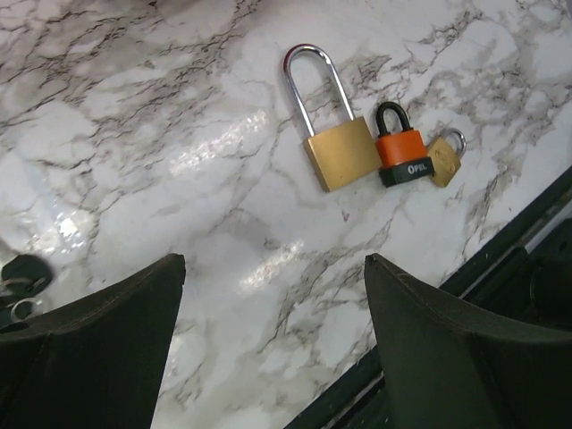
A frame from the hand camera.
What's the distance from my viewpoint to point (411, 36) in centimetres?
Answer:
Looking through the camera, point (411, 36) is about 32.8 centimetres away.
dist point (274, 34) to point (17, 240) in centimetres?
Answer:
The straight-line distance between point (274, 34) and point (17, 240) is 22.8 centimetres.
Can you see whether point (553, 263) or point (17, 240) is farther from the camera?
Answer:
From the camera's viewpoint, the farther of point (553, 263) and point (17, 240) is point (553, 263).
